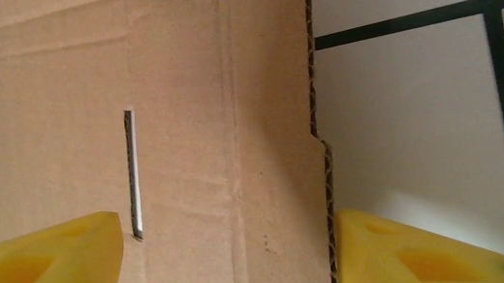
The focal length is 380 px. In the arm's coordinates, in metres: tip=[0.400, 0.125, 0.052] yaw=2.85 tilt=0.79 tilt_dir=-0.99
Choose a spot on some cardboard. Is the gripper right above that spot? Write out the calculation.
Cardboard: pixel (34, 68)
Where the gripper would land: (296, 196)
Error right in the image ≈ -0.169 m
Error up in the image ≈ 0.051 m
Image right, in the arm's axes = (cos(yaw), sin(yaw)) = (cos(2.85), sin(2.85)) = (-0.958, 0.287)
Image up, in the arm's axes = (-sin(yaw), cos(yaw)) = (-0.287, -0.958)
Move = error right × image right + error up × image up = -0.169 × (-0.958, 0.287) + 0.051 × (-0.287, -0.958) = (0.147, -0.097) m
New position = tip + move = (0.400, 0.125) + (0.147, -0.097) = (0.547, 0.028) m
Distance to move = √(0.147² + (-0.097)²) = 0.176 m
Lined up (within 0.02 m)? 0.176 ≥ 0.02, so no
